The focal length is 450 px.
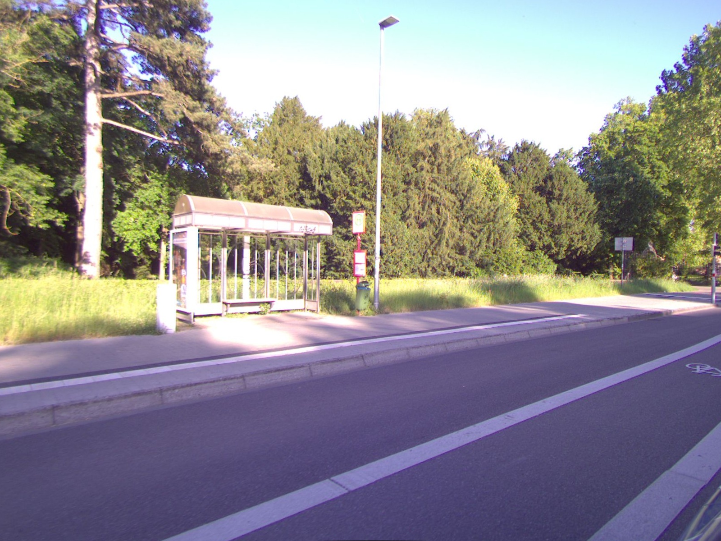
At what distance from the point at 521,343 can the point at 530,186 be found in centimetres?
4296

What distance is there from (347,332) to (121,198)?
3752cm

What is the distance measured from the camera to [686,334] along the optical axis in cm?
1058

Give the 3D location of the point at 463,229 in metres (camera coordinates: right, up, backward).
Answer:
(9.95, 3.80, -42.50)

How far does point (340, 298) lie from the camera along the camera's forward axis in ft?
45.8

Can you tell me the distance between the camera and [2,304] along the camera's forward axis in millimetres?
9560

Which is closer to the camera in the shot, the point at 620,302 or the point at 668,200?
the point at 620,302

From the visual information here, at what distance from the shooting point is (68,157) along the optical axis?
126 feet

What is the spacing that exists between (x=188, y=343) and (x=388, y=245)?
29104mm

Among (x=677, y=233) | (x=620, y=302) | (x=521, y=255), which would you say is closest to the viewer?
(x=620, y=302)

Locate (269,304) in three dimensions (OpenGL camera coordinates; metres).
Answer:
(-2.58, -0.95, -12.79)

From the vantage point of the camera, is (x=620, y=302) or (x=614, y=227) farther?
(x=614, y=227)

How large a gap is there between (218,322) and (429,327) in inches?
199

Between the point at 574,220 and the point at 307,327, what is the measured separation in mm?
43420

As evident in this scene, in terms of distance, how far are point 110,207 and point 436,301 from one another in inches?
1397

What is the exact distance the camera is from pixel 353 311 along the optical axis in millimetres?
12875

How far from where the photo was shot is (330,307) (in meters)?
13.5

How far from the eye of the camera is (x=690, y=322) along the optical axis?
1298 cm

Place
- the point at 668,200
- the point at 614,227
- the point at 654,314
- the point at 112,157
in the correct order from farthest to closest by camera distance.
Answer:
the point at 668,200
the point at 614,227
the point at 112,157
the point at 654,314

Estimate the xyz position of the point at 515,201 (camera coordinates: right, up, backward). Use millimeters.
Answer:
(15983, 6825, -45401)

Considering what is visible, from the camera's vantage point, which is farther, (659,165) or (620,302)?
(659,165)

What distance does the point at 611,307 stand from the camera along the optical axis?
53.6 feet

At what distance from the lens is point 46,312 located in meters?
9.39
